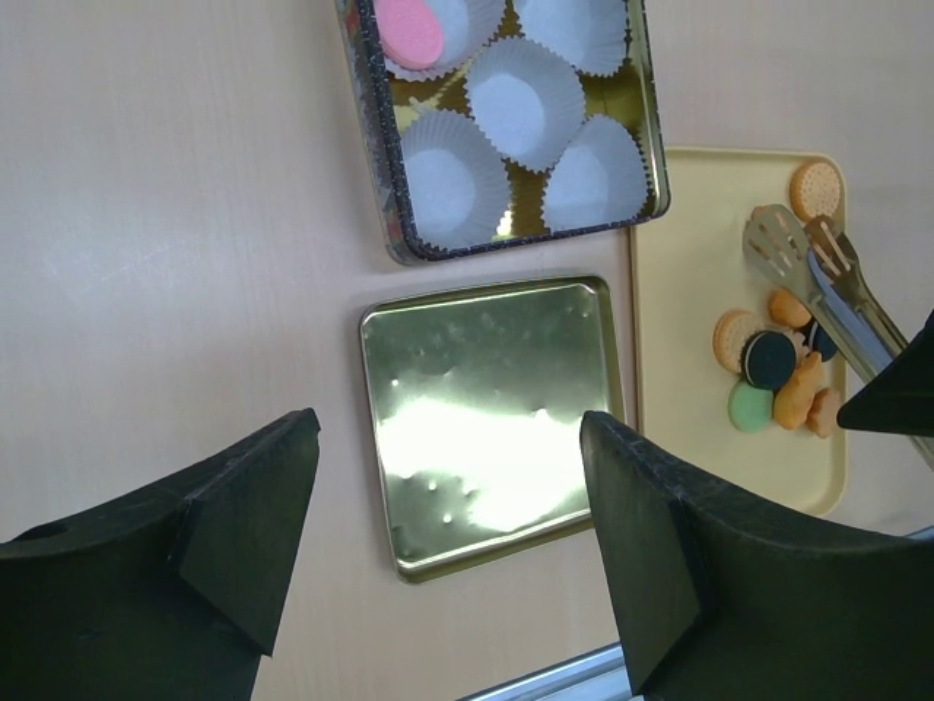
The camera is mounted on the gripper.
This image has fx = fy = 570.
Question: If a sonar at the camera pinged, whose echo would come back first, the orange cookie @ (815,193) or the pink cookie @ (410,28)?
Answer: The pink cookie

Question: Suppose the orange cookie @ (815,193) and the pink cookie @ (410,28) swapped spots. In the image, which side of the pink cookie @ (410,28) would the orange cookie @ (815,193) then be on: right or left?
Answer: Left

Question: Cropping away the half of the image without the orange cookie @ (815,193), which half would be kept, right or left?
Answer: Right

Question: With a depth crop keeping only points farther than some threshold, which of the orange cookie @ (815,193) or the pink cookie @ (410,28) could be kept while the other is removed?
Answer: The orange cookie

